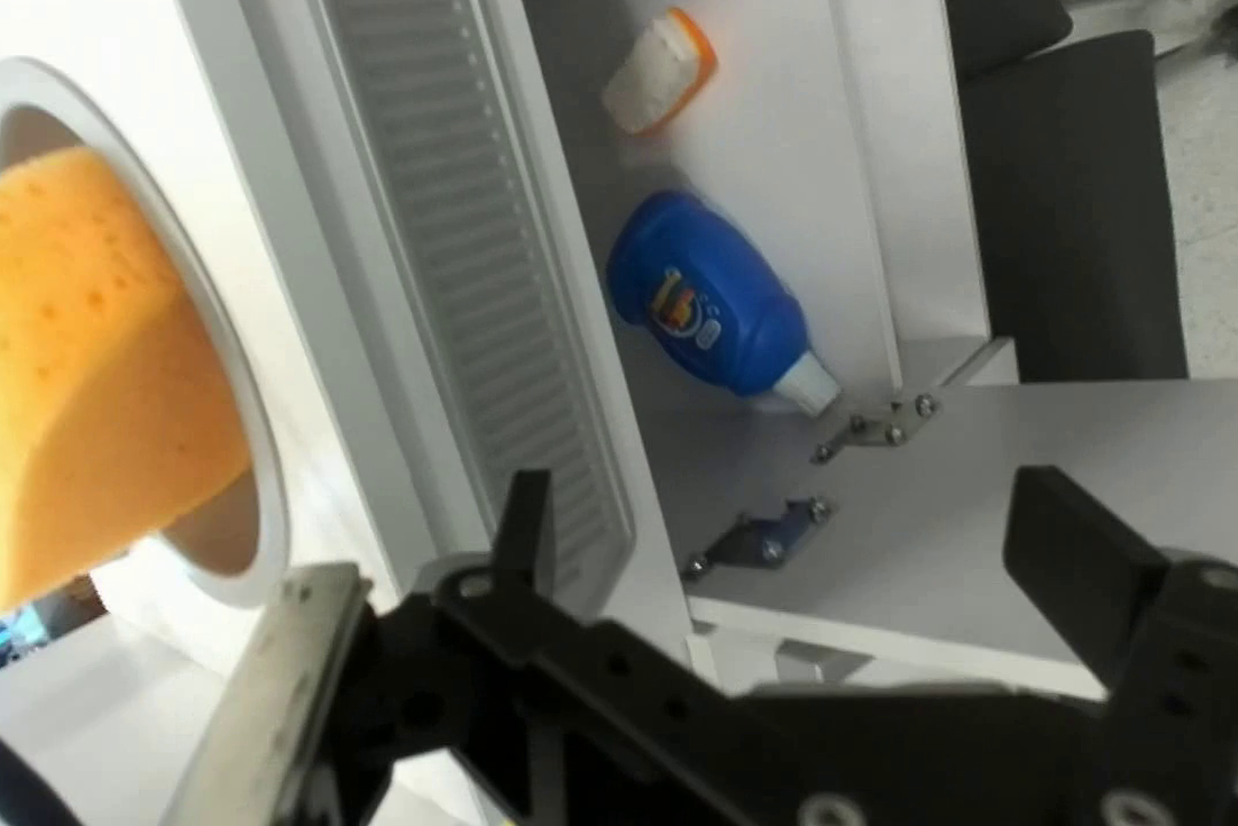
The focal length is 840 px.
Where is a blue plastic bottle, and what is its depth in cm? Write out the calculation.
Location: (697, 288)
Opposite edges: (625, 228), (832, 400)
Span in pixels = sqrt((832 - 625)**2 + (400 - 228)**2) = 269 px
Real span ~ 12.6 cm
Distance = focal length * real span / span in pixels = 840 * 12.6 / 269 = 39.3 cm
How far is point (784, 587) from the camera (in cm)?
25.7
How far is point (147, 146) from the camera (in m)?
0.171
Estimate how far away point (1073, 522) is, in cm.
13.4
